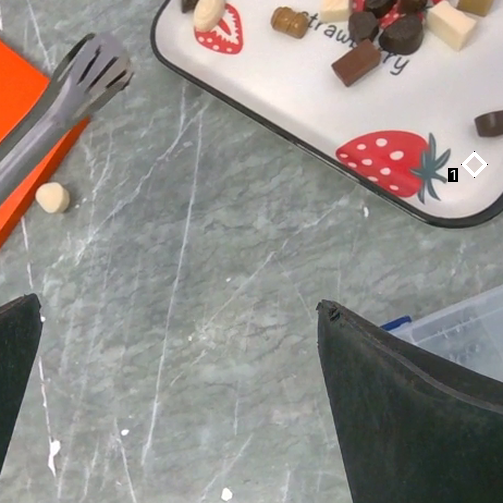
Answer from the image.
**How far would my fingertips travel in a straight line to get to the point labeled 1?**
320 mm

